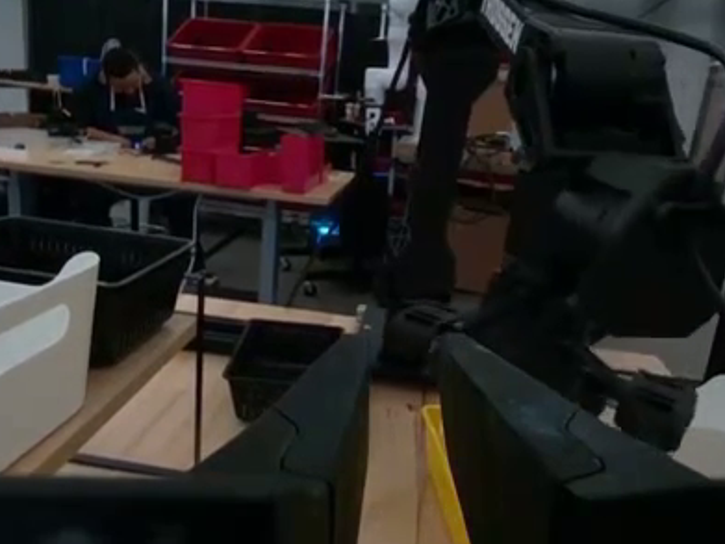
The surface at 345,0 appears at a camera distance of 4763 mm.
In terms of distance to the camera, between the surface at 438,281 and the surface at 65,318 the larger belongs to the surface at 438,281.
The camera sees the surface at 345,78 at a depth of 4647 mm.
